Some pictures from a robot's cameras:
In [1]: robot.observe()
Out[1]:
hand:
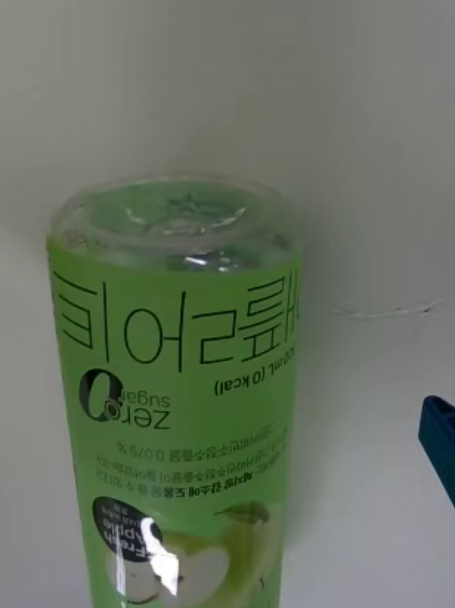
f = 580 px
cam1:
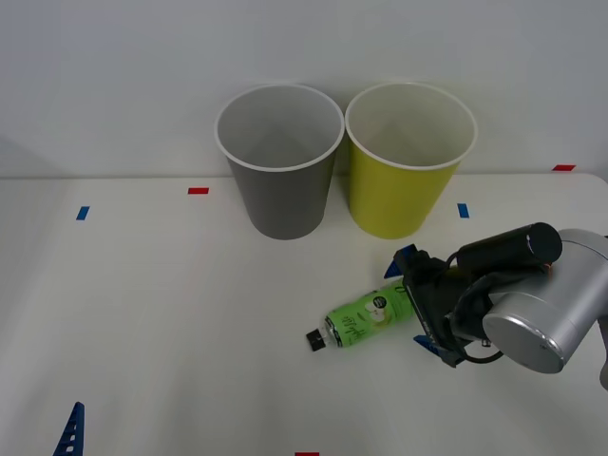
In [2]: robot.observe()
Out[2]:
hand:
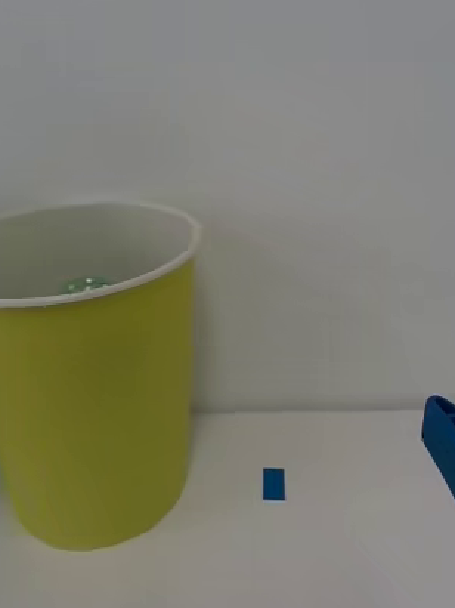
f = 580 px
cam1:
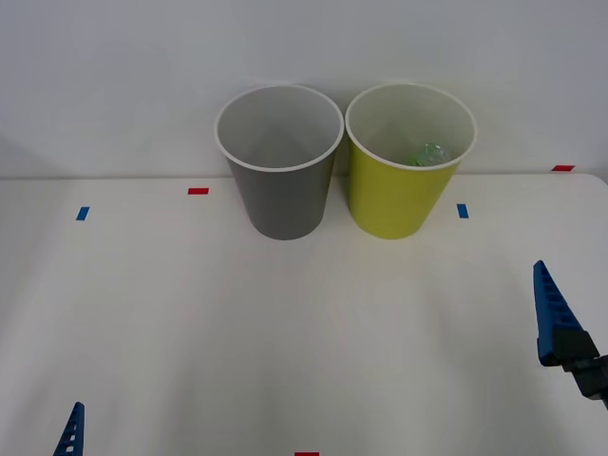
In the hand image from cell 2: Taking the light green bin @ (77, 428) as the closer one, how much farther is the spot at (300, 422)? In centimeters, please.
The extra depth of the spot at (300, 422) over the light green bin @ (77, 428) is 19.8 cm.

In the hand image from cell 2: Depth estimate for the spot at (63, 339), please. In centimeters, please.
The image puts the spot at (63, 339) at a depth of 35.6 cm.

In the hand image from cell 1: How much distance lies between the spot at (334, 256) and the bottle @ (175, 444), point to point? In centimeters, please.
From the spot at (334, 256) to the bottle @ (175, 444) it is 6.7 cm.

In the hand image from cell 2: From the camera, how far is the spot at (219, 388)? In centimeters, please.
From the lens, the spot at (219, 388) is about 60.7 cm away.

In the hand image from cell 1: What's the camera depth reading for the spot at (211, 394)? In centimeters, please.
The spot at (211, 394) appears at a camera distance of 13.1 cm.

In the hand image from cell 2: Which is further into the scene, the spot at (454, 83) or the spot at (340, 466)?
Given the spot at (454, 83) and the spot at (340, 466), the farther one from the lens is the spot at (340, 466).

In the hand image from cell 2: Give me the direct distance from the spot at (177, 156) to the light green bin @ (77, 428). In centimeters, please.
The real-world distance between the spot at (177, 156) and the light green bin @ (77, 428) is approximately 24.1 cm.

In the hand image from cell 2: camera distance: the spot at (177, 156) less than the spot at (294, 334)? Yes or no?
Yes

